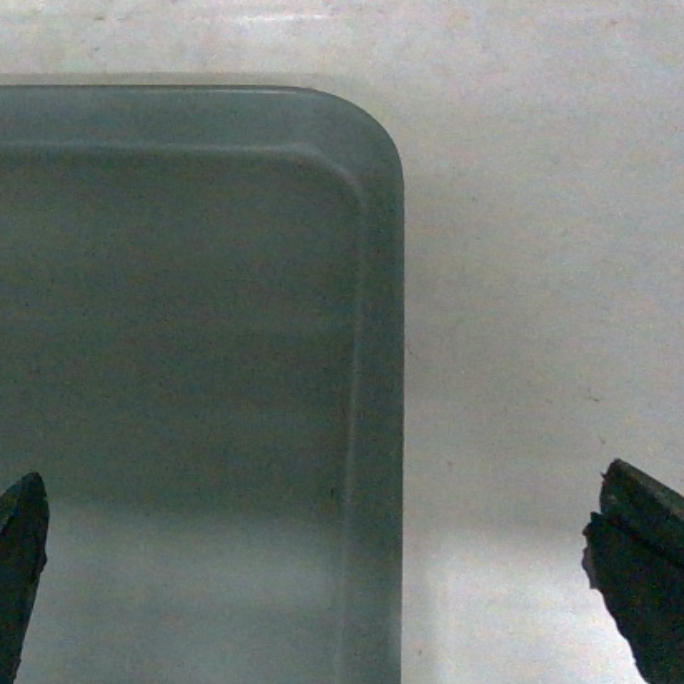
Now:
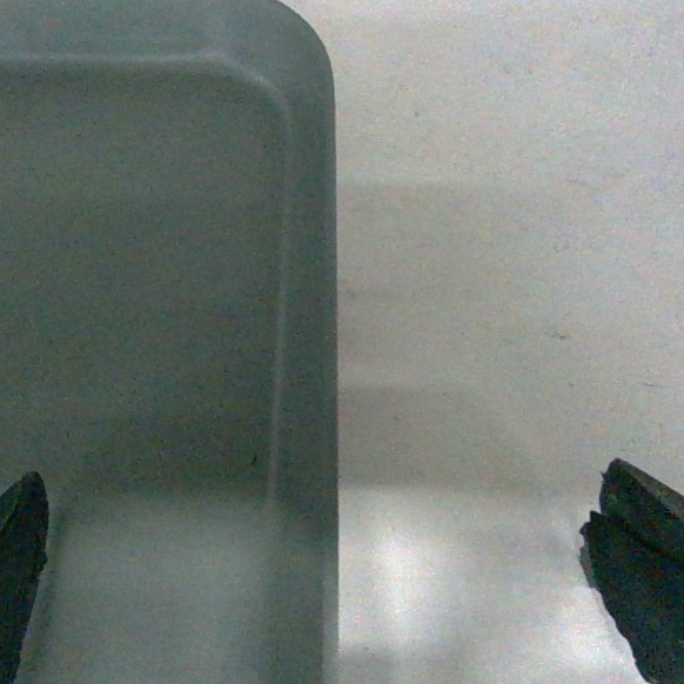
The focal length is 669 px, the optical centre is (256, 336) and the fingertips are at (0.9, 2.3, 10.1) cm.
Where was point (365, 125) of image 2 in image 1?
[427, 207]
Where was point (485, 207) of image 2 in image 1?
[529, 282]
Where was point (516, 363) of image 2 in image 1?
[553, 419]
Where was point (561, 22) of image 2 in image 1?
[605, 117]
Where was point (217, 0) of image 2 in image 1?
[303, 103]
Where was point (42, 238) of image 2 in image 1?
[136, 288]
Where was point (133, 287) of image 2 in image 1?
[214, 332]
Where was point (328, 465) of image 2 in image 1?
[395, 485]
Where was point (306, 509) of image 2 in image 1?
[377, 524]
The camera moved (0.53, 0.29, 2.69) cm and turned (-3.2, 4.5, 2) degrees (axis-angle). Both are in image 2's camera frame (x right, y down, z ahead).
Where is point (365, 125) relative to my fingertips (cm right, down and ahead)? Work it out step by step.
In image 1: (427, 207)
Lens distortion: small
Without the rotation = (427, 207) rotated by (3.2, -4.5, -2) degrees = (369, 165)
Shift in y = 165 - 125 = 40 px
Pixels from centre = 165 - 336 = -171 px
Depth = (focal length * move down - pixels from centre * move ahead) / shift = (669 * 0.29 - (-171) * 2.69) / 40 = (194.01 - (-459.99)) / 40 = 654 / 40 = 16.4 cm
Right of the camera = (x - centre x) * depth / focal length = (365 - 256) * 16.4 / 669 = 2.7 cm
Down from the camera = (y - centre y) * depth / focal length = (125 - 336) * 16.4 / 669 = -5.2 cm
Offset = (right, down, depth) - fingertips = (2.7, -5.2, 16.4) - (0.9, 2.3, 10.1) = (1.8, -7.5, 6.3) cm
Would closing now pinch that exact spot? no
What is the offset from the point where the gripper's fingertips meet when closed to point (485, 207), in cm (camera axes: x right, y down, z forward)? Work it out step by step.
In image 1: (529, 282)
Lens distortion: small
Without the rotation = (529, 282) rotated by (3.2, -4.5, -2) degrees = (468, 238)
Shift in y = 238 - 207 = 31 px
Pixels from centre = 238 - 336 = -98 px
Depth = (focal length * move down - pixels from centre * move ahead) / shift = (669 * 0.29 - (-98) * 2.69) / 31 = (194.01 - (-263.62)) / 31 = 457.63 / 31 = 14.8 cm
Right of the camera = (x - centre x) * depth / focal length = (485 - 256) * 14.8 / 669 = 5.1 cm
Down from the camera = (y - centre y) * depth / focal length = (207 - 336) * 14.8 / 669 = -2.9 cm
Offset = (right, down, depth) - fingertips = (5.1, -2.9, 14.8) - (0.9, 2.3, 10.1) = (4.2, -5.2, 4.7) cm
Would closing now pinch that exact spot? no
